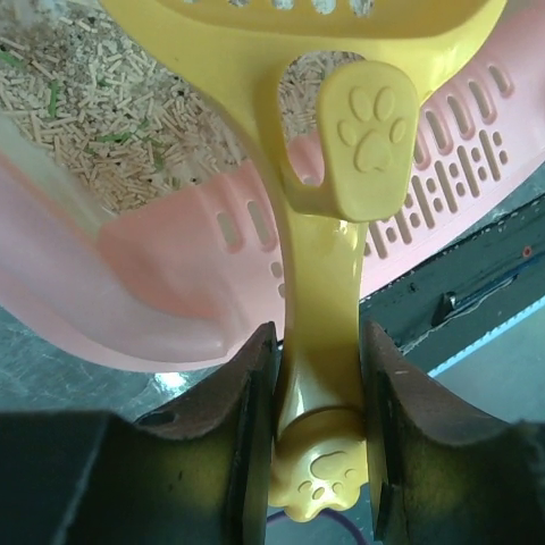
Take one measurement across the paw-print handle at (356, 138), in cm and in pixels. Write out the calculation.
True size ≈ 2.9 cm
Opposite edges: (341, 218), (371, 62)
Apparent size = √((371 - 341)² + (218 - 62)²) = 159 px
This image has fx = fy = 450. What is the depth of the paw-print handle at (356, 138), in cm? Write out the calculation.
Depth = focal length × true size / apparent size = 450 × 2.9 / 159 = 8.2 cm
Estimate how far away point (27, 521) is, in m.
0.029
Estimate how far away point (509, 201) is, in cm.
36.1
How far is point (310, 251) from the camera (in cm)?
10.3
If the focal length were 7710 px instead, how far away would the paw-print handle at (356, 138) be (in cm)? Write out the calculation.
Depth = focal length × true size / apparent size = 7710 × 2.9 / 159 = 140.6 cm
